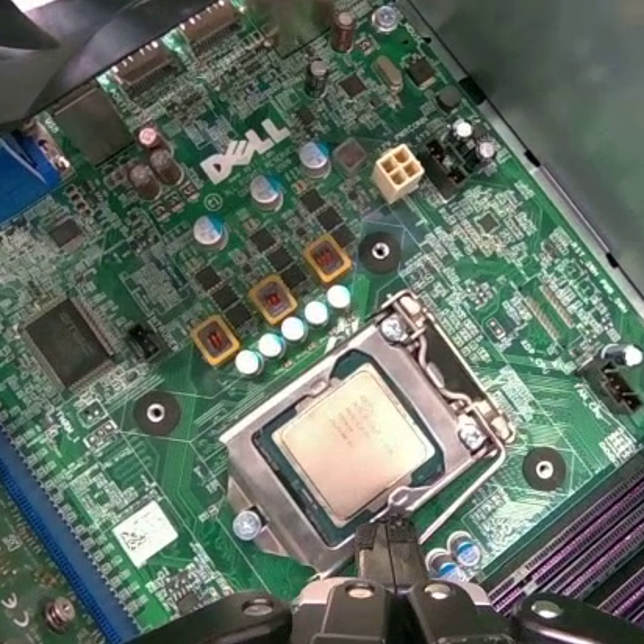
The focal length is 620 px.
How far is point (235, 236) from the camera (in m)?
0.18
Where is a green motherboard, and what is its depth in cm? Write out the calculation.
Position in the image: (111, 257)
Opposite edges: (54, 502), (507, 149)
Apparent size = sqrt((507 - 54)^2 + (502 - 149)^2) = 574 px
True size: about 16.1 cm
Distance from the camera = focal length * true size / apparent size = 620 * 16.1 / 574 = 17.4 cm
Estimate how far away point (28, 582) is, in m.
0.13
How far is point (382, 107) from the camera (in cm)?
18.4
